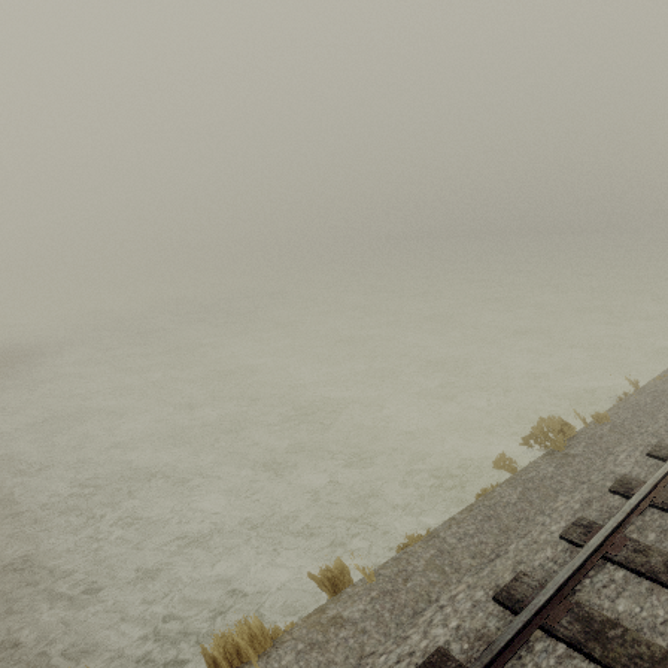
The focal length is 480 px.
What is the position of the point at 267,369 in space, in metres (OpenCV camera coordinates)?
(-2.33, 1.30, 17.59)

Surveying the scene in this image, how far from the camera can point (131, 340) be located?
23.4 m

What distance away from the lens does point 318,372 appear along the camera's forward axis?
1683cm

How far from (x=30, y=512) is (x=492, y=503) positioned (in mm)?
8487

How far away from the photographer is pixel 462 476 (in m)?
9.37

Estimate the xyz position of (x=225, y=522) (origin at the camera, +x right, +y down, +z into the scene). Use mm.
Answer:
(-1883, 3356, 8550)

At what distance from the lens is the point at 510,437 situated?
10.9 meters

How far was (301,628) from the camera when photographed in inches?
206

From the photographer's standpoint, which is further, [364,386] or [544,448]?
[364,386]

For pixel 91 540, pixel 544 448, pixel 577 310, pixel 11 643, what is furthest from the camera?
pixel 577 310

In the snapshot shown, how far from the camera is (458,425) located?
38.5ft

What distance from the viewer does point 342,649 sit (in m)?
4.78

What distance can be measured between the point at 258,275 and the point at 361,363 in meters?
34.4

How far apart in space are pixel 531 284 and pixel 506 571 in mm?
29561

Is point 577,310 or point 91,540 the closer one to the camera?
point 91,540

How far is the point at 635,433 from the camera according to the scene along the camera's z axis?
8267 millimetres

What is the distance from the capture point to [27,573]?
770cm

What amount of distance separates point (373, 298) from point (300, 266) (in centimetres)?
2883

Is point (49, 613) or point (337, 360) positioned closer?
point (49, 613)

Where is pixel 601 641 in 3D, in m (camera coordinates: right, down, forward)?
(2.55, 2.94, 4.19)

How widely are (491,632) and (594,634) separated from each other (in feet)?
3.21

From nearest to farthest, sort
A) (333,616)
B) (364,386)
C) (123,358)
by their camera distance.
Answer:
(333,616)
(364,386)
(123,358)
